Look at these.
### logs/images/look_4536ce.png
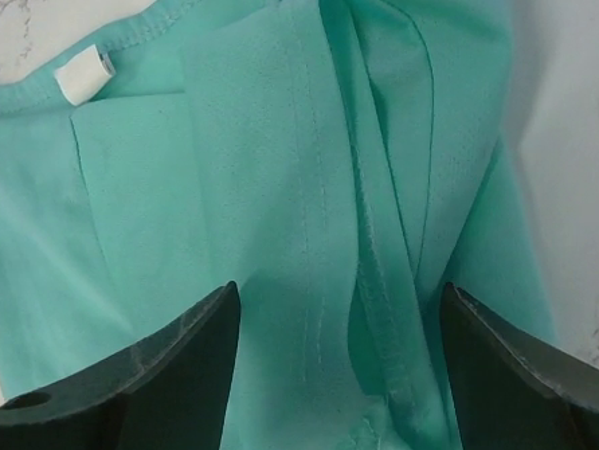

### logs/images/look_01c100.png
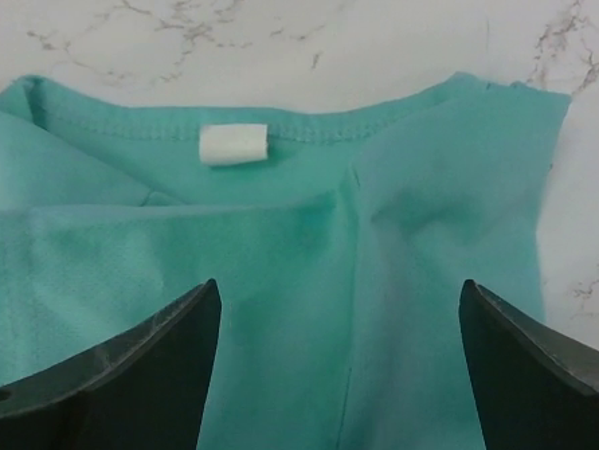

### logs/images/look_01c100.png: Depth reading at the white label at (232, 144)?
It's 194 millimeters away.

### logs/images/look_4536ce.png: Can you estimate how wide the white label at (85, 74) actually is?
The white label at (85, 74): about 16 millimeters.

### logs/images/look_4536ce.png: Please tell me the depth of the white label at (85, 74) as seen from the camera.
That's 199 millimeters.

